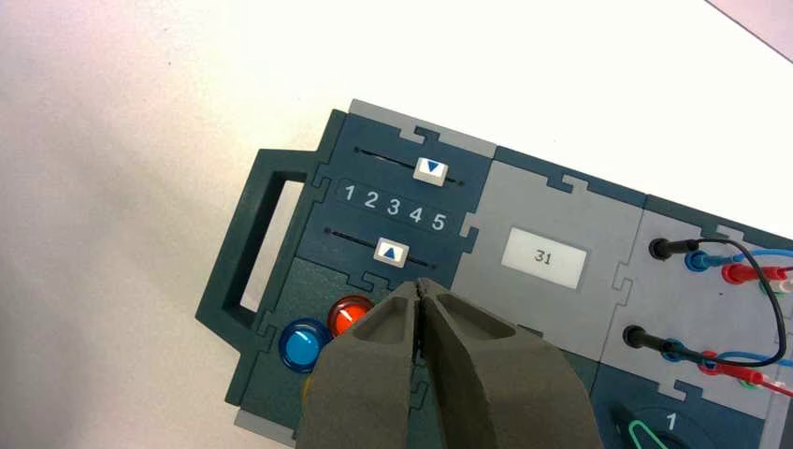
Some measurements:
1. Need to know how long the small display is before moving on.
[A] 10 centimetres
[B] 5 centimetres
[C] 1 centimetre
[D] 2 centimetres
B
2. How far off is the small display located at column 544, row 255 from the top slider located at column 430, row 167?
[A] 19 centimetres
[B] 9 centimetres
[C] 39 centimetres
B
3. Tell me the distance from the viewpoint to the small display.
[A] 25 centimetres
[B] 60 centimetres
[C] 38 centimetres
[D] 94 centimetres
A
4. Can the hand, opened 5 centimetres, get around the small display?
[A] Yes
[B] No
A
